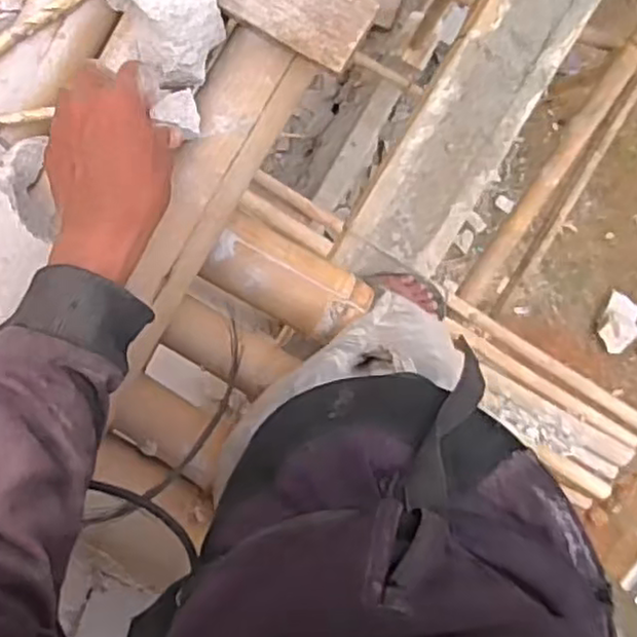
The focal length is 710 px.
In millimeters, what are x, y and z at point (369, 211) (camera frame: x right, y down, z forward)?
(88, -197, 1268)

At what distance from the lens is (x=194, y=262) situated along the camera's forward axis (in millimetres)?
547

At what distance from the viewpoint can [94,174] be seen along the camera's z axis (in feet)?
1.313

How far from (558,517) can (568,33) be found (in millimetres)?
1000

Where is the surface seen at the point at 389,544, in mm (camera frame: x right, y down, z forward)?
(31, 99, 333)

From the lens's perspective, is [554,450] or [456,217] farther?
[554,450]

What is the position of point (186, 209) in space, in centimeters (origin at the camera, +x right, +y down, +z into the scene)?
(-10.1, -8.4, 52.3)

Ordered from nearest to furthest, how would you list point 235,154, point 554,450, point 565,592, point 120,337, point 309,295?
point 120,337 < point 565,592 < point 235,154 < point 309,295 < point 554,450

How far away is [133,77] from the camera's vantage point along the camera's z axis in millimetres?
425

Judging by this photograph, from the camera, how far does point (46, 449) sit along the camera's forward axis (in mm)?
349

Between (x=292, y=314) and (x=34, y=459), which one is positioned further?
(x=292, y=314)

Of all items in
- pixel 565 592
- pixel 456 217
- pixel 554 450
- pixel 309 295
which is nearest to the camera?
pixel 565 592

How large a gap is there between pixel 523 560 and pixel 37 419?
28.9 centimetres

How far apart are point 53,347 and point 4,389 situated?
32mm

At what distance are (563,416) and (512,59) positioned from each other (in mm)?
1416

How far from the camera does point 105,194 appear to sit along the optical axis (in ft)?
1.309

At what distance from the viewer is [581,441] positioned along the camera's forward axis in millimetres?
2353

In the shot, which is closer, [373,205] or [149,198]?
[149,198]

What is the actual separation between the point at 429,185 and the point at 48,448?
1007mm

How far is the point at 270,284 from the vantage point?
2.006ft

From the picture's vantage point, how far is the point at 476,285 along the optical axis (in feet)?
7.540

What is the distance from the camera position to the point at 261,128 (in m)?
0.528

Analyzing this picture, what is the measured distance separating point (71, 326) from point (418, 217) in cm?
96.5
